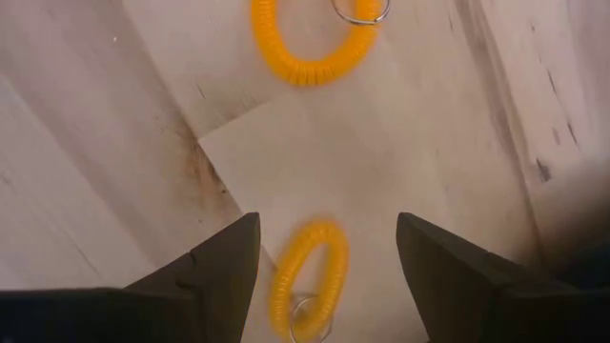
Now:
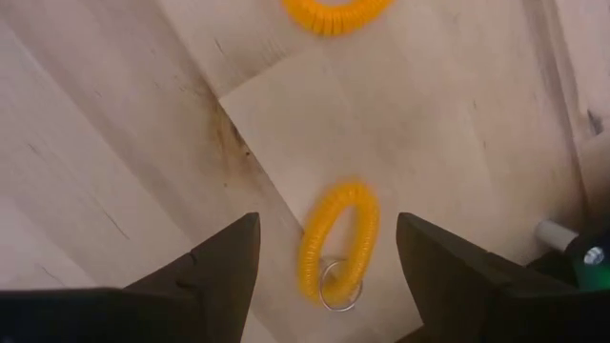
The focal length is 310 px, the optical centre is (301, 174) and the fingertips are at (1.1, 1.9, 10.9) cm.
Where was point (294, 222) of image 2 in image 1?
[267, 259]
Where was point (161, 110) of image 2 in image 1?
[141, 148]
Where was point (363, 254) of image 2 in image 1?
[333, 291]
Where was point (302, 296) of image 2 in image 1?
[273, 333]
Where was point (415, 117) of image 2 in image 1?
[382, 162]
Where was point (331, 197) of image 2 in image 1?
[302, 235]
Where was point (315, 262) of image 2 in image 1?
[286, 299]
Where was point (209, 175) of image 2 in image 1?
[184, 212]
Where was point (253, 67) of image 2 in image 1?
[231, 111]
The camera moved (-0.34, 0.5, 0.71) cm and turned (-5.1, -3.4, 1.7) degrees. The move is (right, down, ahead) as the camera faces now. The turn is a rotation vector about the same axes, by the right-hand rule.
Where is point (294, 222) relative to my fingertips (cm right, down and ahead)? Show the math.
Same point in image 1: (267, 259)
Lens distortion: small
With the camera's turn undone = (267, 259) rotated by (5.1, 3.4, -1.7) degrees = (288, 230)
Disparity in y = 230 - 222 = 8 px, too small to triangulate
Depth ~ 14.6 cm
Right of the camera = (x - centre x) * depth / focal length = (294 - 301) * 14.6 / 310 = -0.3 cm
Down from the camera = (y - centre y) * depth / focal length = (222 - 174) * 14.6 / 310 = 2.3 cm
From the fingertips = (right, down, depth) - fingertips = (-0.3, 2.3, 14.6) - (1.1, 1.9, 10.9) = (-1.4, 0.4, 3.7) cm
Between the fingers? no
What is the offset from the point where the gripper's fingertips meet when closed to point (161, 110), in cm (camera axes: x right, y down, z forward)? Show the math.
Same point in image 1: (141, 148)
Lens distortion: small
With the camera's turn undone = (141, 148) rotated by (5.1, 3.4, -1.7) degrees = (161, 126)
Disparity in y = 126 - 110 = 16 px
Pixels from centre = 126 - 174 = -48 px
Depth = (focal length * move down - pixels from centre * move ahead) / disparity = (310 * 0.5 - (-48) * 0.71) / 16 = (155 - (-34.08)) / 16 = 189.08 / 16 = 11.8 cm
Right of the camera = (x - centre x) * depth / focal length = (161 - 301) * 11.8 / 310 = -5.3 cm
Down from the camera = (y - centre y) * depth / focal length = (110 - 174) * 11.8 / 310 = -2.4 cm
From the fingertips = (right, down, depth) - fingertips = (-5.3, -2.4, 11.8) - (1.1, 1.9, 10.9) = (-6.4, -4.3, 0.9) cm
Between the fingers? no
